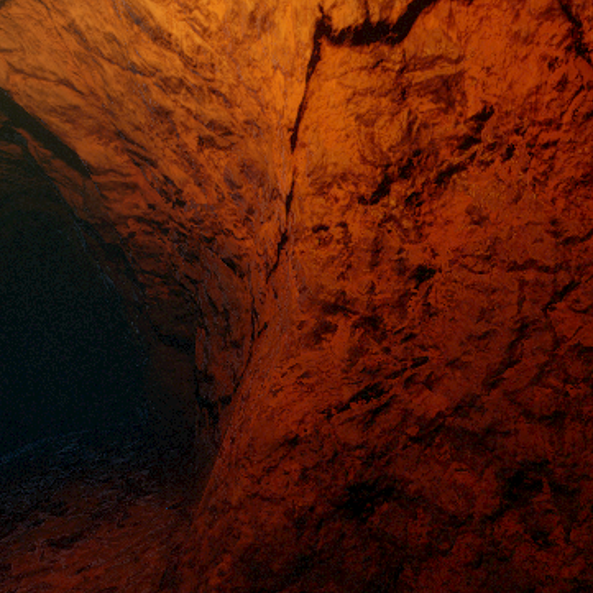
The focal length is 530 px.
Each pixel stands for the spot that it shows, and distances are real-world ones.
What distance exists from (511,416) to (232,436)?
1.59m

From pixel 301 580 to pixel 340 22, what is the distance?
2.43 meters

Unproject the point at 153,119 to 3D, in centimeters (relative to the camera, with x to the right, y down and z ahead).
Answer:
(-104, -134, 431)

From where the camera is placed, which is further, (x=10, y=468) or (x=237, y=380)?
(x=10, y=468)

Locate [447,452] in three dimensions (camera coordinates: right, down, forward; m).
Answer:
(0.63, 0.65, 2.07)

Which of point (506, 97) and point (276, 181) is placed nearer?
point (506, 97)

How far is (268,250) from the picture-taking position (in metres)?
3.53

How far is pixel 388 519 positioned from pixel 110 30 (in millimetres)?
3917

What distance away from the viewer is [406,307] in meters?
2.32

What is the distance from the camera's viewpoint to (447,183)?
7.06 ft

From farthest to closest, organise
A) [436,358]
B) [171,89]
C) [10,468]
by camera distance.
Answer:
[10,468], [171,89], [436,358]

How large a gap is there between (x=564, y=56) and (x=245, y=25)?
6.75 ft

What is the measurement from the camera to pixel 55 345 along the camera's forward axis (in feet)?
23.1

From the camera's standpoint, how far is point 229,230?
418cm

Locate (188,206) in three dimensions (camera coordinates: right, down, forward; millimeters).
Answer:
(-824, -712, 4467)

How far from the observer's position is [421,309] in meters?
2.27

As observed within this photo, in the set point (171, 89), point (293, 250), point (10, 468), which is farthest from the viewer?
point (10, 468)

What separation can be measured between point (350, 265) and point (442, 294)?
485 millimetres

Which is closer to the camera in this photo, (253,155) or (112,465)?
(253,155)

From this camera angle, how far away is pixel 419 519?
2.09 metres

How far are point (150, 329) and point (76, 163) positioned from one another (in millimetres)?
1797

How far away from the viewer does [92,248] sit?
6.16 m

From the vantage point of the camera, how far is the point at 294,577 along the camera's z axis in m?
2.19
